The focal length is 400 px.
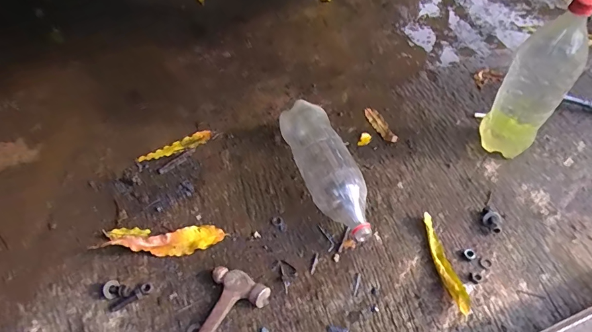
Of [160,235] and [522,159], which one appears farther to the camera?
[522,159]

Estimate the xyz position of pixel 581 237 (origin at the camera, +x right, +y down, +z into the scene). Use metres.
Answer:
(0.457, 0.114, 0.646)

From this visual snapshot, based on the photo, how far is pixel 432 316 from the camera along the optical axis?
1.922ft

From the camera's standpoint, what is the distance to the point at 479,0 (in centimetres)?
114.5

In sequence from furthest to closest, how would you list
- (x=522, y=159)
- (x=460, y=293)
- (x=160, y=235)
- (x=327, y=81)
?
(x=327, y=81) → (x=522, y=159) → (x=160, y=235) → (x=460, y=293)

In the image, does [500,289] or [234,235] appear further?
[234,235]

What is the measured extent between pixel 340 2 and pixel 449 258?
0.818m

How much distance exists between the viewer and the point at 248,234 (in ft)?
2.259

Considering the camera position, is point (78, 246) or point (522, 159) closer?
point (78, 246)

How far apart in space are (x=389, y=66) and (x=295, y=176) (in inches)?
15.83

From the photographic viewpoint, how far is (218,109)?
894 mm

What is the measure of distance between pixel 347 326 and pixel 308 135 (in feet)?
1.135

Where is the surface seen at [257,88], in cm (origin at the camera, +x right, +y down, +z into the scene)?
(-9.1, -18.3, 94.7)

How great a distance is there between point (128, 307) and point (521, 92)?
69.7 centimetres

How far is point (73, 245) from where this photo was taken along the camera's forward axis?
0.678 metres

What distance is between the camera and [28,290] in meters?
0.627

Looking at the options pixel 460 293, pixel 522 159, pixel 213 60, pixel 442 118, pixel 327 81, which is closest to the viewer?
pixel 460 293

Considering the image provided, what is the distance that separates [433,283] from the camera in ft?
2.019

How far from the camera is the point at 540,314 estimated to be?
575 mm

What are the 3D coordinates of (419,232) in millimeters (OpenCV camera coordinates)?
(206, 111, 671)

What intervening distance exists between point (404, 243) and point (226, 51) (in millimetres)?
680

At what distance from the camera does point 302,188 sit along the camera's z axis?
74.1 cm

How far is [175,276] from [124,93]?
1.857 ft
